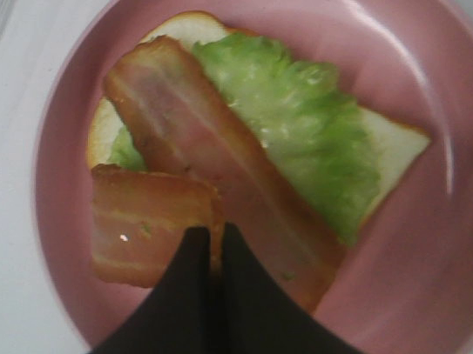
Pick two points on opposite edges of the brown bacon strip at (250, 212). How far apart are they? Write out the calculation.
Actual span ≈ 12.9 cm
Edges: (125, 54), (319, 299)
Span in pixels = √((319 - 125)² + (299 - 54)²) = 313 px
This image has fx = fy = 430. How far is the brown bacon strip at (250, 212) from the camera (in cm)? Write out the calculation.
Depth = focal length × actual span / span in pixels = 430 × 12.9 / 313 = 17.7 cm
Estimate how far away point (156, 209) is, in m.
0.132
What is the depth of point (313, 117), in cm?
17.2
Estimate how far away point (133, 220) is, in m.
0.135
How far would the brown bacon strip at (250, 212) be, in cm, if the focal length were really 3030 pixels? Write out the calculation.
Depth = focal length × actual span / span in pixels = 3030 × 12.9 / 313 = 124.9 cm
